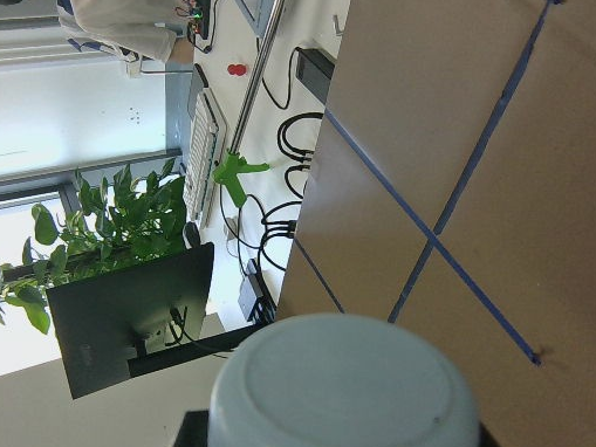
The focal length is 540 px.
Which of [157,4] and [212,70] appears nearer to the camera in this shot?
[212,70]

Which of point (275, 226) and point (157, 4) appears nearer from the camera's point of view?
point (275, 226)

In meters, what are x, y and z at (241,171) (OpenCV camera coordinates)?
(-0.108, -0.100, 1.044)

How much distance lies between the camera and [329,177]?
736mm

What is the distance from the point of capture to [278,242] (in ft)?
3.39

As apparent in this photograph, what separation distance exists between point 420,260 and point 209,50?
830 mm

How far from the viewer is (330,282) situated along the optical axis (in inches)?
31.43

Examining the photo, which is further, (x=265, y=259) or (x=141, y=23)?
(x=141, y=23)

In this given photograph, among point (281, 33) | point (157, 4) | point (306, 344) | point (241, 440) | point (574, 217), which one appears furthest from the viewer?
point (157, 4)

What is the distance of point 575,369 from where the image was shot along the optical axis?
17.71 inches

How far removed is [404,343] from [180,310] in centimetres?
108.7

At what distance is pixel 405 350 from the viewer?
12.4 centimetres

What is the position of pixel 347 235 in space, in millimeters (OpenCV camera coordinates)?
(66, 17, 728)

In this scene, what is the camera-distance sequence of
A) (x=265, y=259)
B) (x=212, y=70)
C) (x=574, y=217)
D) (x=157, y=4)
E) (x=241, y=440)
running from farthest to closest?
(x=157, y=4)
(x=212, y=70)
(x=265, y=259)
(x=574, y=217)
(x=241, y=440)

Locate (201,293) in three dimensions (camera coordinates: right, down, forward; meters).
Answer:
(-0.206, 0.149, 1.160)

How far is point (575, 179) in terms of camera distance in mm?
415

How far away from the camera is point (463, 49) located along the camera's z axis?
484mm

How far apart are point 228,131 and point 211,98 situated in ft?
0.32

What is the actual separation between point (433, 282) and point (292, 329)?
0.48 m

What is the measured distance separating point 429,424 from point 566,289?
386 millimetres

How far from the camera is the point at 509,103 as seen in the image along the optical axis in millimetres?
453

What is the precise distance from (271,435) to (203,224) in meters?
1.48

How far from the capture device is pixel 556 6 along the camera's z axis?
399 mm
